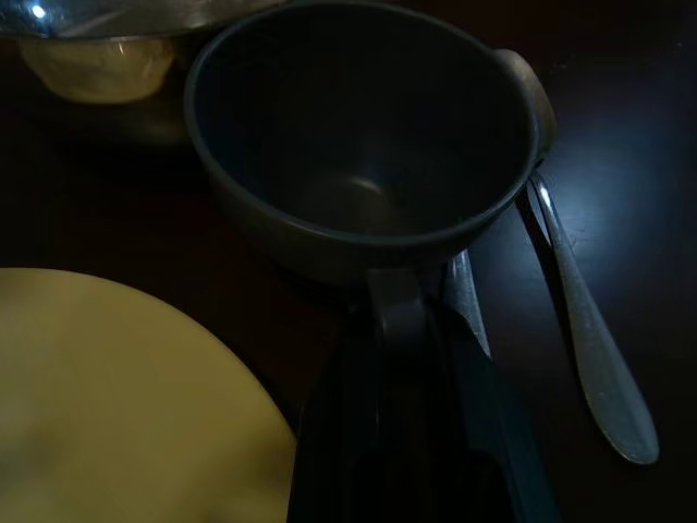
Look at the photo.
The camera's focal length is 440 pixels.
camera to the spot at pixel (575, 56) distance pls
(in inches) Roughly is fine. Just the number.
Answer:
11
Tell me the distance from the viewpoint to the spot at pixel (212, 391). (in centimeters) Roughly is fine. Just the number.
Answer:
14
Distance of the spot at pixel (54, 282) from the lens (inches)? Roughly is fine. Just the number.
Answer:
6
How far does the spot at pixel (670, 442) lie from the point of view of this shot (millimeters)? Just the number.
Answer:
151
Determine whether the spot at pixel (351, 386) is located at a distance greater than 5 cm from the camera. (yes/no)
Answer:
yes
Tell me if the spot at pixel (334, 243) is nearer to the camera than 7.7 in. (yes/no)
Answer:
yes
